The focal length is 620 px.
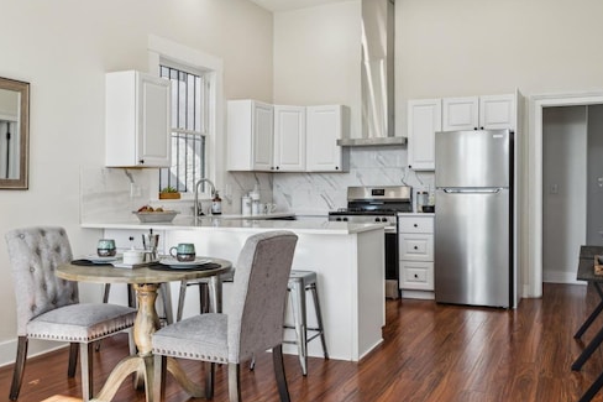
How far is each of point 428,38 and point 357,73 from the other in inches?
35.4

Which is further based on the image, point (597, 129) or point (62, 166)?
point (597, 129)

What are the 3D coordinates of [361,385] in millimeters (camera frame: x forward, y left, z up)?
(3557, -347, -1062)

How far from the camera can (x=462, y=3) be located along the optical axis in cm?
670

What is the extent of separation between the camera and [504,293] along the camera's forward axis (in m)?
5.84

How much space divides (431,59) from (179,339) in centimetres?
493

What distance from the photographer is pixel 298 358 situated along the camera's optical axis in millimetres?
4118

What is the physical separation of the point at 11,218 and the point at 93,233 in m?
0.75

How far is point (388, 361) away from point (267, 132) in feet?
11.8

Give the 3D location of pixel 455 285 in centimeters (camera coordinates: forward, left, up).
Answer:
(605, -152, -83)

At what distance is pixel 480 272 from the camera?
5943 mm

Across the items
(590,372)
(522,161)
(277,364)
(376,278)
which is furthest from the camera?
(522,161)

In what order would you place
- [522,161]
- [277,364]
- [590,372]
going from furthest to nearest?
[522,161] > [590,372] > [277,364]

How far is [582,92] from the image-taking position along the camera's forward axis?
6.13 m

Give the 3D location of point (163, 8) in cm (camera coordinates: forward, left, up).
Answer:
(571, 126, 176)

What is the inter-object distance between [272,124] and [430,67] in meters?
1.89

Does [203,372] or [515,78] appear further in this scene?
[515,78]

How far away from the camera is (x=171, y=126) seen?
5.45 m

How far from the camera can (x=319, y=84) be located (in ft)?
24.5

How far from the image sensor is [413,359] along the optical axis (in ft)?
13.4

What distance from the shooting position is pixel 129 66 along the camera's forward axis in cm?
530

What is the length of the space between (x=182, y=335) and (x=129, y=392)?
759 millimetres

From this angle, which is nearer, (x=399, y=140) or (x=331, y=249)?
(x=331, y=249)
